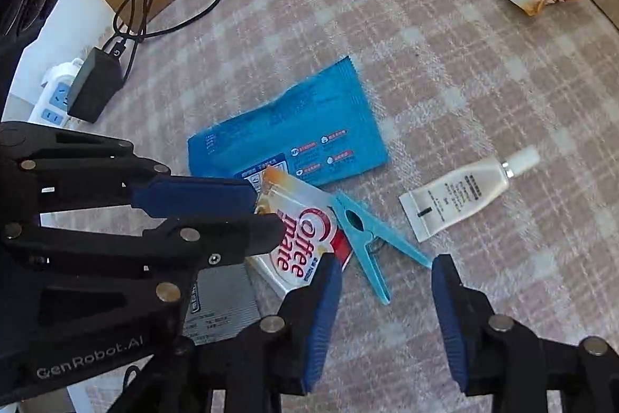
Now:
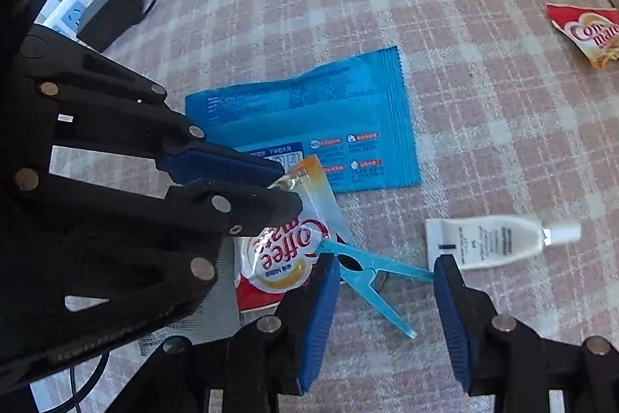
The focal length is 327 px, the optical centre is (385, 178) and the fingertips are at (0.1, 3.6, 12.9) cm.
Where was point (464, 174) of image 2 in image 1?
[429, 144]
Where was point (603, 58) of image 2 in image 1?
[538, 4]
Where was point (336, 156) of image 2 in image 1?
[314, 157]
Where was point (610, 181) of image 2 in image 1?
[573, 116]
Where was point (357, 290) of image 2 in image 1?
[359, 259]
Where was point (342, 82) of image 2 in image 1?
[309, 96]
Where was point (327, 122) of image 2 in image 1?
[301, 131]
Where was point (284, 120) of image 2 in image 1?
[266, 138]
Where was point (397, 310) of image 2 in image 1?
[394, 281]
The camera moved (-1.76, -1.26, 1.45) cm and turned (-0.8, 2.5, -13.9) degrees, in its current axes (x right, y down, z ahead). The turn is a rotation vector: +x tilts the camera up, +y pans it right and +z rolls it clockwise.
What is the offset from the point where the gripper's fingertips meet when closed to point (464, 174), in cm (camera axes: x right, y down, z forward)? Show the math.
Match in image 1: (429, 144)
Lens distortion: small
With the camera's turn undone = (429, 144) rotated by (0.8, -2.5, 13.9) degrees = (422, 149)
Shift in x = 422 − 464 = -42 px
Pixels from centre = 422 − 385 = 37 px
Depth = (focal length × move right − pixels from centre × move ahead) ÷ shift = (327 × (-1.76) − 37 × 1.45) ÷ (-42) = (-575.52 − 53.65) ÷ (-42) = -629.17 ÷ (-42) = 15.0 cm
Right of the camera = (x − centre x) × depth ÷ focal length = (464 − 385) × 15.0 ÷ 327 = 3.6 cm
Down from the camera = (y − centre y) × depth ÷ focal length = (174 − 178) × 15.0 ÷ 327 = -0.2 cm
Offset = (right, down, depth) − fingertips = (3.6, -0.2, 15.0) − (0.1, 3.6, 12.9) = (3.5, -3.8, 2.1) cm
Would closing now pinch that exact spot? no
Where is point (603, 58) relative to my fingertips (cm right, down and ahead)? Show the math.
Match in image 1: (538, 4)
Lens distortion: too large to triangulate
Estimated depth ≈ 14.3 cm
Right of the camera ≈ 12.1 cm
Down from the camera ≈ -6.7 cm
Offset = (right, down, depth) − fingertips = (12.1, -6.7, 14.3) − (0.1, 3.6, 12.9) = (12.0, -10.3, 1.4) cm
Would closing now pinch that exact spot? no
